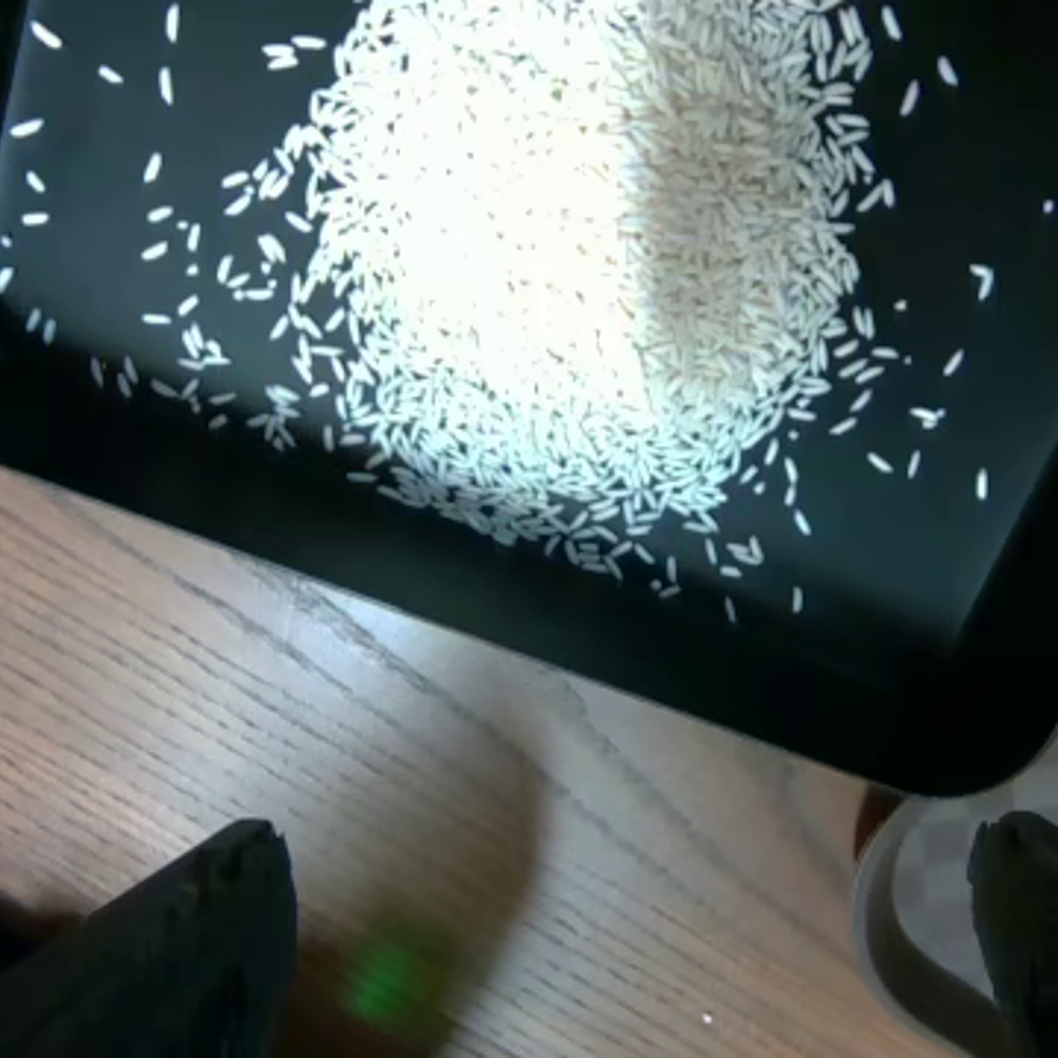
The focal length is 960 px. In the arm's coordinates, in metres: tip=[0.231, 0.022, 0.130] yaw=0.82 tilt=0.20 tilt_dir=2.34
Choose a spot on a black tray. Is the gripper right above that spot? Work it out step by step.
Black tray: at (906, 686)
Where the gripper would land: (615, 526)
Error right in the image ≈ 0.072 m
Error up in the image ≈ -0.041 m
Image right, in the arm's axes = (cos(yaw), sin(yaw)) = (cos(0.82), sin(0.82)) = (0.682, 0.731)
Image up, in the arm's axes = (-sin(yaw), cos(yaw)) = (-0.731, 0.682)
Move = error right * image right + error up * image up = 0.072 * (0.682, 0.731) + (-0.041) * (-0.731, 0.682) = (0.079, 0.025) m
New position = tip + move = (0.231, 0.022) + (0.079, 0.025) = (0.310, 0.047) m
Distance to move = sqrt(0.079^2 + 0.025^2) = 0.083 m
Lined up (within 0.02 m)? 0.083 >= 0.02, so no
